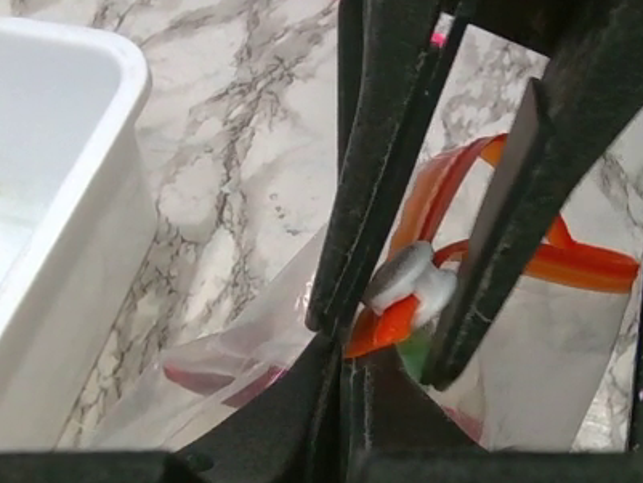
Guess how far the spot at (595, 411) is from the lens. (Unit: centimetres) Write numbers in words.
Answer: Forty-one centimetres.
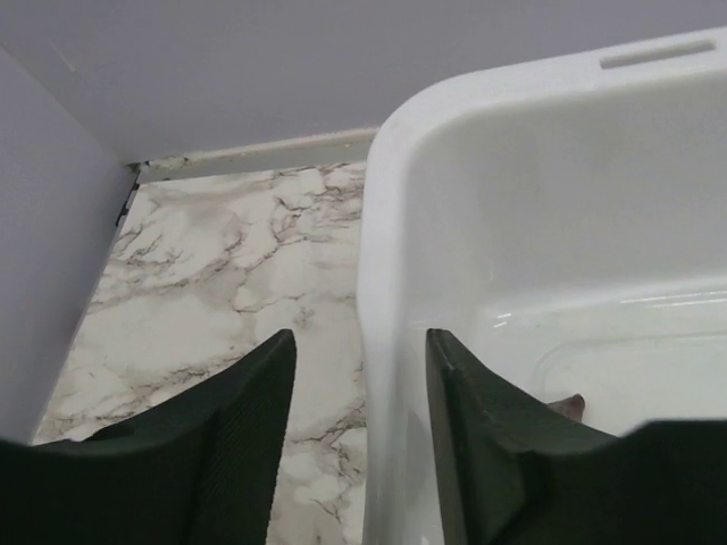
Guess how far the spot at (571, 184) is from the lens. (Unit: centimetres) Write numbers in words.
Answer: Twenty-one centimetres.
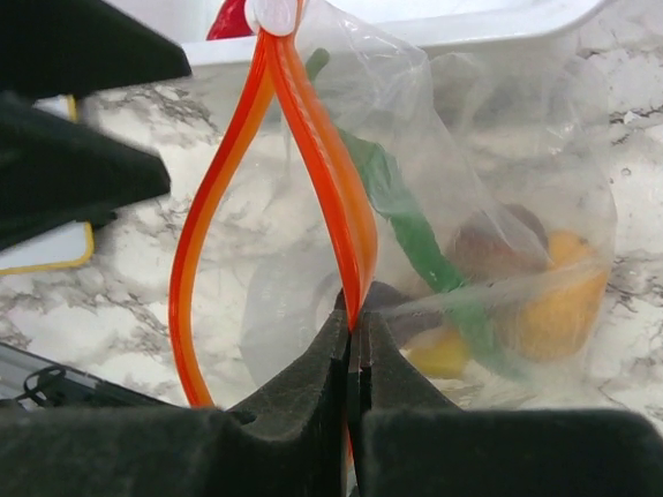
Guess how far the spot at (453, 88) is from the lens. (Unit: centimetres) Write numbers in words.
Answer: Thirty-six centimetres.
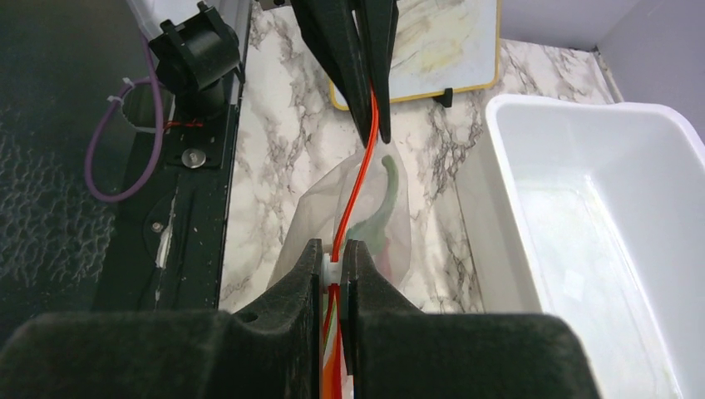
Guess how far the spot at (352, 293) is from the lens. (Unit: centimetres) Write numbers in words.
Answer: Nine centimetres.
